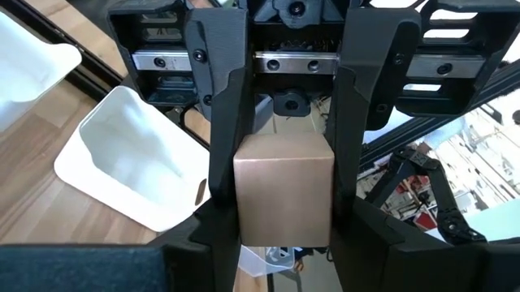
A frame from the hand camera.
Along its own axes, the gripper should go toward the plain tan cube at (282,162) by 0.3 cm left and 2.2 cm up.
